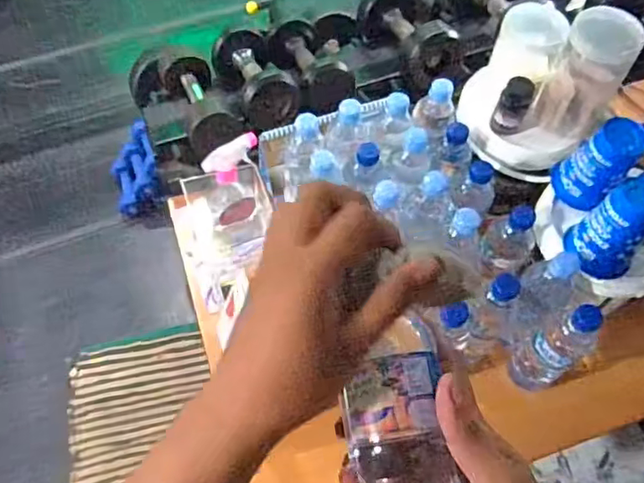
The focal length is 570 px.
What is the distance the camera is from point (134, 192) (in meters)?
2.034

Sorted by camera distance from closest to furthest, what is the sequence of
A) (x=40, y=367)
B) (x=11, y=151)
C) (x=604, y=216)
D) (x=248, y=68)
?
(x=604, y=216)
(x=248, y=68)
(x=40, y=367)
(x=11, y=151)

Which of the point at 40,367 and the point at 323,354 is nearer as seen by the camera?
the point at 323,354

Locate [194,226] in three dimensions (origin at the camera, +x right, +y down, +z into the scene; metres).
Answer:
(-0.216, -0.025, 0.979)

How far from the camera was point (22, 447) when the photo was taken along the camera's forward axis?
5.820 feet

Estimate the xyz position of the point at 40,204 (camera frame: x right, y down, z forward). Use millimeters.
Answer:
(-1084, -144, 2212)

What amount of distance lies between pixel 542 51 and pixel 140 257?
1565mm

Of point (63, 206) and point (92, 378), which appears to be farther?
point (63, 206)

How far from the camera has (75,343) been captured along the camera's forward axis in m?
1.936

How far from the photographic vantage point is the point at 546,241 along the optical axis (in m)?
0.801

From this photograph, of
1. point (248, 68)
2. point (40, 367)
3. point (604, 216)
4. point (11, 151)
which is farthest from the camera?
point (11, 151)

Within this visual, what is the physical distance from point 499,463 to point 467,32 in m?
1.177

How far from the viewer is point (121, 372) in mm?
1728

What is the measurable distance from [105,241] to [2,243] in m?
0.422

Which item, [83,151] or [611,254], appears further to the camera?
[83,151]

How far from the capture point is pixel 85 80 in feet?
7.364

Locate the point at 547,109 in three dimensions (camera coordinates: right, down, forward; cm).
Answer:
(33.6, -19.6, 85.4)

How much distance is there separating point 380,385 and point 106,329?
1824 mm

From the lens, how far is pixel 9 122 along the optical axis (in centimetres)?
219.2

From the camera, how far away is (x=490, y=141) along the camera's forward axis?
2.877 feet

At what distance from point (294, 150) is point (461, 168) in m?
0.251

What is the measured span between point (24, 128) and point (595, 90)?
2.082m

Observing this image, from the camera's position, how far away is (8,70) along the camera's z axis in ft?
7.237
